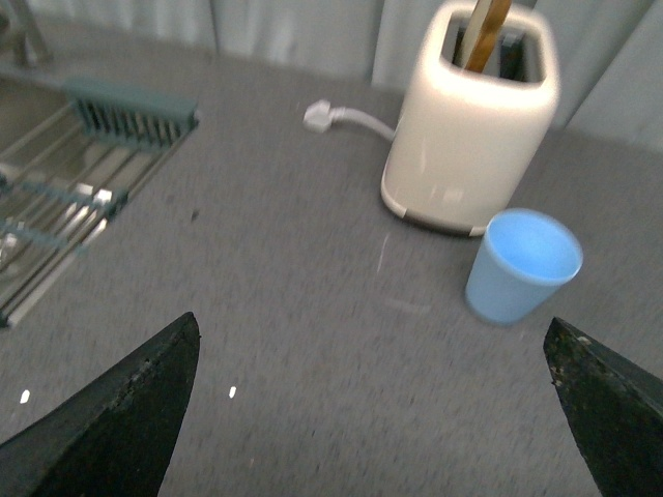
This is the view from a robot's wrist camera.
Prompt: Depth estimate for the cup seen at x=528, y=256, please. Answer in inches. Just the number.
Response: 15.1

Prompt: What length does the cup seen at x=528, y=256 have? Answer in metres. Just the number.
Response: 0.105

